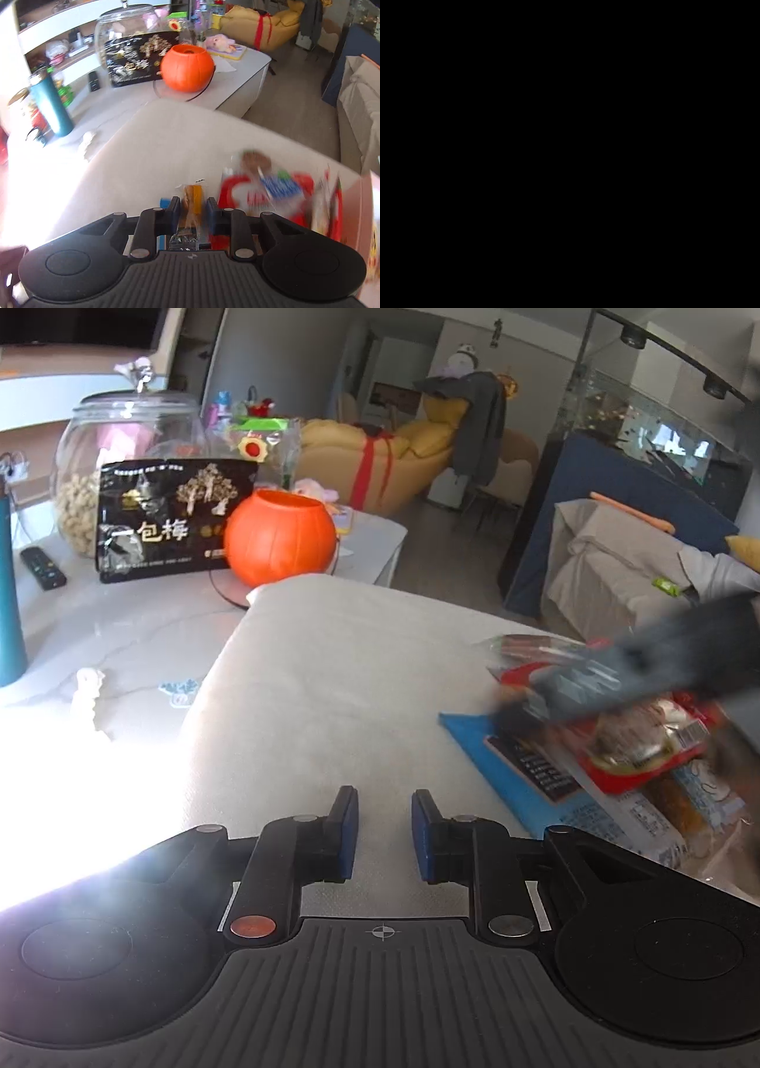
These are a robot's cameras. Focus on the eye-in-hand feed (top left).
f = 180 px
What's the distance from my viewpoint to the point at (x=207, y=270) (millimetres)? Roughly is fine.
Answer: 48 mm
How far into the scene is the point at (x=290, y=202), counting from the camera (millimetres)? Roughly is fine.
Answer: 133 mm
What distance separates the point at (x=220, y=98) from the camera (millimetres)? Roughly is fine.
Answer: 486 mm
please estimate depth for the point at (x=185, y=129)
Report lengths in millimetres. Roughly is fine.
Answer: 237 mm
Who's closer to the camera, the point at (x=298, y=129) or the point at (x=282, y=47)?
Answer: The point at (x=298, y=129)
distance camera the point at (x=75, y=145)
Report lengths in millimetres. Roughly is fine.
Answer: 367 mm
